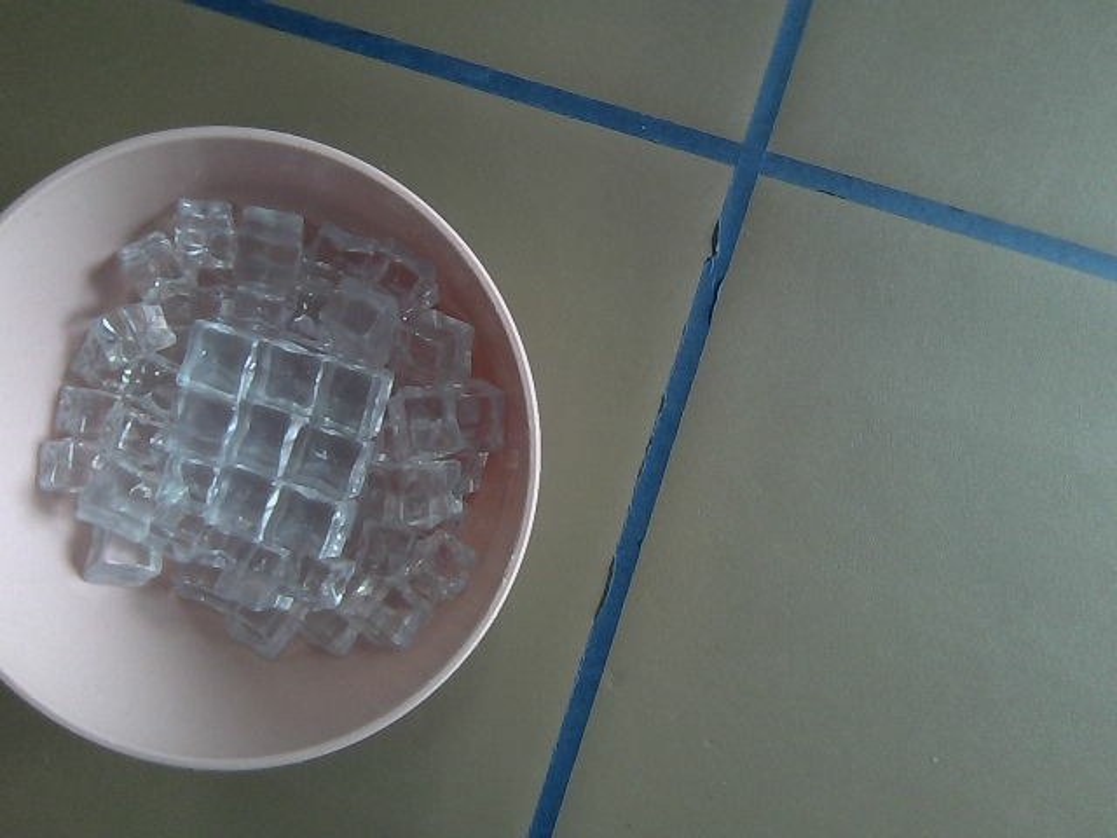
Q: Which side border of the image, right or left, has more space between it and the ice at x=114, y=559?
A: Right.
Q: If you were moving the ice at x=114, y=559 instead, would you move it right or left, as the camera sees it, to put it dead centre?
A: Right.
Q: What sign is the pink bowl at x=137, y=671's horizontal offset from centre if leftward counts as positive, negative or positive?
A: Positive.
